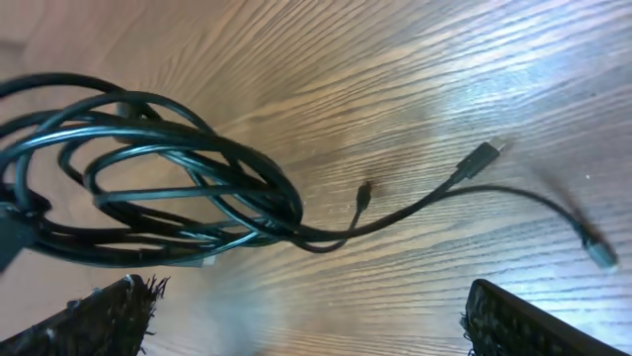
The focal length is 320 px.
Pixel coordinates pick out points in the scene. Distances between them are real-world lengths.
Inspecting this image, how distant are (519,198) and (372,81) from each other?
0.514ft

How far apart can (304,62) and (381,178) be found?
0.143 meters

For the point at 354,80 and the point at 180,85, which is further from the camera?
the point at 180,85

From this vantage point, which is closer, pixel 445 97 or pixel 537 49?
pixel 537 49

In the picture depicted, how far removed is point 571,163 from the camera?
0.226 meters

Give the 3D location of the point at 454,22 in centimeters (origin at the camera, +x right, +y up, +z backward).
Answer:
(11.1, 12.1, -24.9)

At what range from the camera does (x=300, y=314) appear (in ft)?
1.347

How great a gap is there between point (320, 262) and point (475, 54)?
26.0cm

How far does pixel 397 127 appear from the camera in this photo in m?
0.292

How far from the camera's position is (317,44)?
32.0 centimetres

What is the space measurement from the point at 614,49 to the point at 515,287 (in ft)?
0.602

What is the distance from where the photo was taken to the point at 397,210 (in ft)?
1.008

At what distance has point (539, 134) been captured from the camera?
23.3cm

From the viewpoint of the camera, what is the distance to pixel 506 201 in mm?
254

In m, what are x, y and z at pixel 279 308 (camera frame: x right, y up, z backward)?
(-0.045, -0.177, -0.430)

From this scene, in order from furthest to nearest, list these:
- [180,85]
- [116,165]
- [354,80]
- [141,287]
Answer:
[116,165] > [180,85] > [354,80] > [141,287]

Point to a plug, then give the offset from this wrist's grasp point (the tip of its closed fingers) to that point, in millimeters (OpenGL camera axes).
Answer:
(482, 156), offset (136, 51, -162)

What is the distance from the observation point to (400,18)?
271 millimetres
